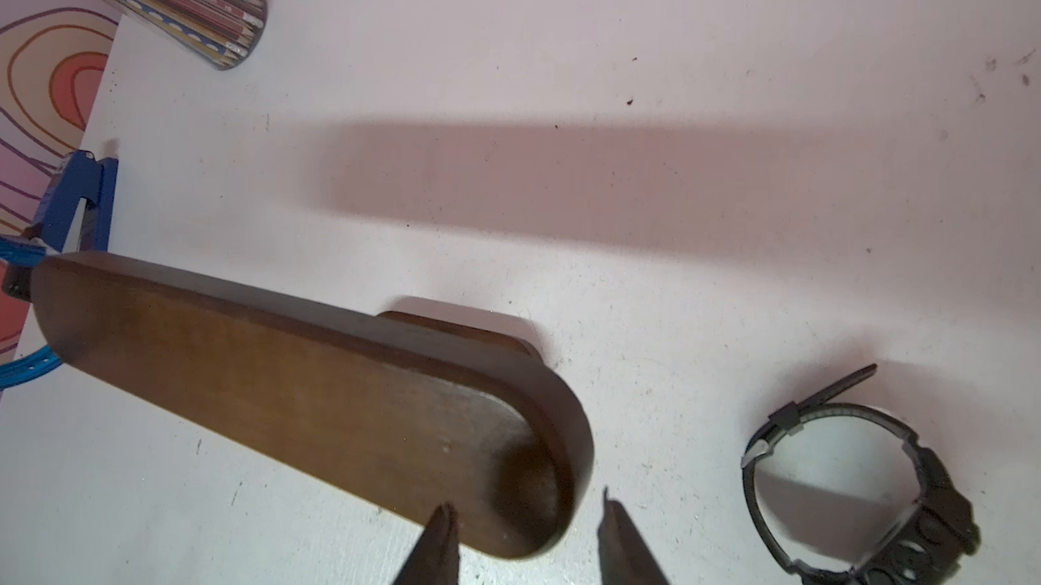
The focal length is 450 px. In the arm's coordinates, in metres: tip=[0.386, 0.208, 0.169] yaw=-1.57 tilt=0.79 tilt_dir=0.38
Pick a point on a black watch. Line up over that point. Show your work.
Black watch: pixel (895, 579)
Spot straight below the gripper: (540, 522)
Error right in the picture ≈ 0.092 m
Error up in the picture ≈ -0.031 m
Picture right, in the arm's axes = (cos(yaw), sin(yaw)) = (cos(-1.57), sin(-1.57)) = (0.001, -1.000)
Picture up, in the arm's axes = (-sin(yaw), cos(yaw)) = (1.000, 0.001)
Move = error right * picture right + error up * picture up = 0.092 * (0.001, -1.000) + (-0.031) * (1.000, 0.001) = (-0.031, -0.092) m
Target = tip + move = (0.386, 0.208) + (-0.031, -0.092) = (0.355, 0.116) m
Distance to move = sqrt((-0.031)^2 + (-0.092)^2) = 0.097 m
Lined up already (within 0.02 m)? 0.097 >= 0.02, so no
